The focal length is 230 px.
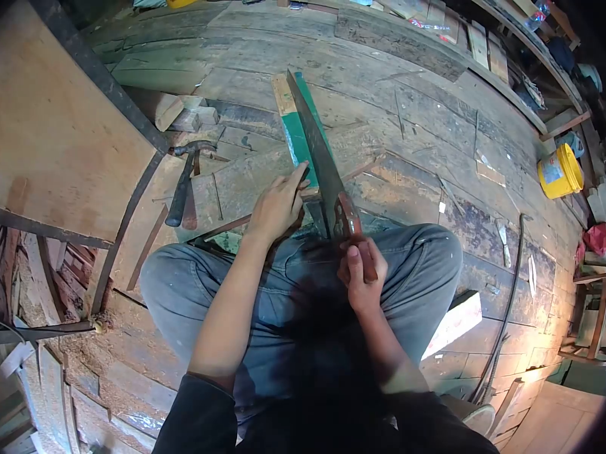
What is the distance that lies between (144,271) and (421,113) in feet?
3.08

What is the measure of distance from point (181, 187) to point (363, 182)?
1.563ft

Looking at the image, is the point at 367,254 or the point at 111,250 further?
the point at 111,250

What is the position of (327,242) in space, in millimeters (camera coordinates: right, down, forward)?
(56, 35, 524)

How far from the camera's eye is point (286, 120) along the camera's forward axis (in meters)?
0.51

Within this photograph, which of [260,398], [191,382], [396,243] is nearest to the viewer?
[191,382]

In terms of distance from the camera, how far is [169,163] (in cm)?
55.3

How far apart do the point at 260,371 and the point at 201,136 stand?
0.64m

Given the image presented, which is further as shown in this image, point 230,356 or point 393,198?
point 393,198

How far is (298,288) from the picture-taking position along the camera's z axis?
1.574ft

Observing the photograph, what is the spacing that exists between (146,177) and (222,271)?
379mm

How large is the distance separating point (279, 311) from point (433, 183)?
608 millimetres

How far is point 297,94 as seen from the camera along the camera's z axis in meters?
0.51

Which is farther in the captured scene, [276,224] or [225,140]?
[225,140]

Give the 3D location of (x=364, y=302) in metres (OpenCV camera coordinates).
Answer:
(0.093, 0.111, 0.328)

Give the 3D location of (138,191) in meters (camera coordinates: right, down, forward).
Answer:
(-0.441, -0.100, 0.510)

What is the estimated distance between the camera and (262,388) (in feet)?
1.08

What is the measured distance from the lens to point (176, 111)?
495 mm

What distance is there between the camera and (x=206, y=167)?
0.60 meters

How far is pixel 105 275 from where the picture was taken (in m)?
0.47

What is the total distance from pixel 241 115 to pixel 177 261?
49.8 centimetres

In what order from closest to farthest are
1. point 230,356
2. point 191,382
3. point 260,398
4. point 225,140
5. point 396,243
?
1. point 191,382
2. point 230,356
3. point 260,398
4. point 396,243
5. point 225,140

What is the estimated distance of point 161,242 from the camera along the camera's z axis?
556 mm
